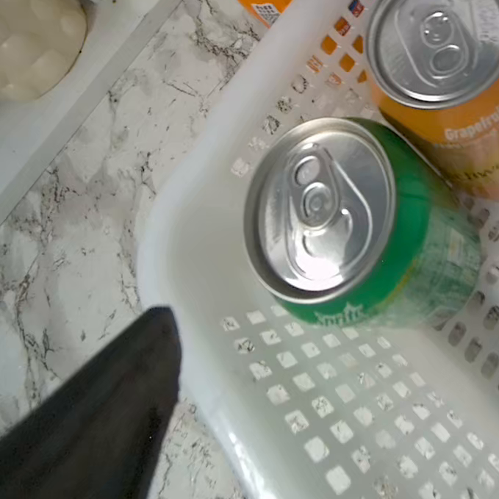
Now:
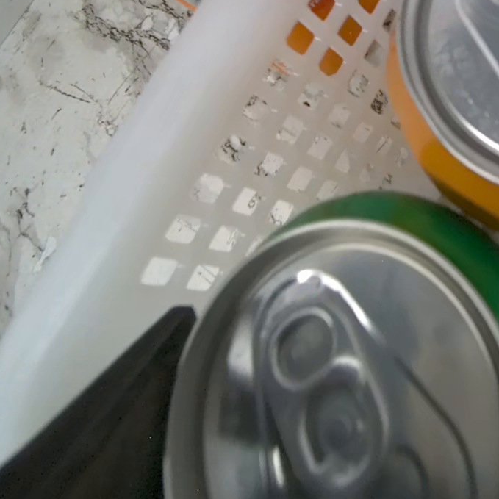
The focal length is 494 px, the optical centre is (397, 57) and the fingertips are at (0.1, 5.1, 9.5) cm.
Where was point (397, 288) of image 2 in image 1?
[350, 150]
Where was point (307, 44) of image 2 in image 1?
[332, 49]
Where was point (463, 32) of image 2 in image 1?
[395, 36]
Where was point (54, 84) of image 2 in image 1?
[172, 83]
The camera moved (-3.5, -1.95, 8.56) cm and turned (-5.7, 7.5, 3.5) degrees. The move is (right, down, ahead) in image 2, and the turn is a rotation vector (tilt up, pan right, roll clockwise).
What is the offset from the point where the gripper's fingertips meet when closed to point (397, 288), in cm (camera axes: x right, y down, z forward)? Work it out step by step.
Same point in image 1: (350, 150)
Lens distortion: small
Corrected for the turn = (350, 150) rotated by (5.7, -7.5, -3.5) degrees = (289, 106)
Shift in y = 106 - 288 = -182 px
Pixels from centre = 106 - 57 = 49 px
Depth = (focal length * move down - pixels from centre * move ahead) / shift = (494 * (-1.95) - 49 * 8.56) / (-182) = (-963.3 - 419.44) / (-182) = -1382.74 / (-182) = 7.6 cm
Right of the camera ~ 0.0 cm
Down from the camera ~ 3.3 cm
Offset = (right, down, depth) - fingertips = (0.0, 3.3, 7.6) - (0.1, 5.1, 9.5) = (-0.1, -1.8, -1.9) cm
Is that point where the fingertips would close? no
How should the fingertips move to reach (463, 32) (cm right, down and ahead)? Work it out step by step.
Same point in image 1: (395, 36)
Lens distortion: small
Corrected for the turn = (395, 36) rotated by (5.7, -7.5, -3.5) degrees = (327, -12)
Shift in x = 327 - 463 = -136 px
Pixels from centre = 327 - 397 = -70 px
Depth = (focal length * move right - pixels from centre * move ahead) / shift = (494 * (-3.5) - (-70) * 8.56) / (-136) = (-1729 - (-599.2)) / (-136) = -1129.8 / (-136) = 8.3 cm
Right of the camera = (x - centre x) * depth / focal length = (463 - 397) * 8.3 / 494 = 1.1 cm
Down from the camera = (y - centre y) * depth / focal length = (32 - 57) * 8.3 / 494 = -0.4 cm
Offset = (right, down, depth) - fingertips = (1.1, -0.4, 8.3) - (0.1, 5.1, 9.5) = (1.0, -5.5, -1.2) cm
Is that point where the fingertips would close? no
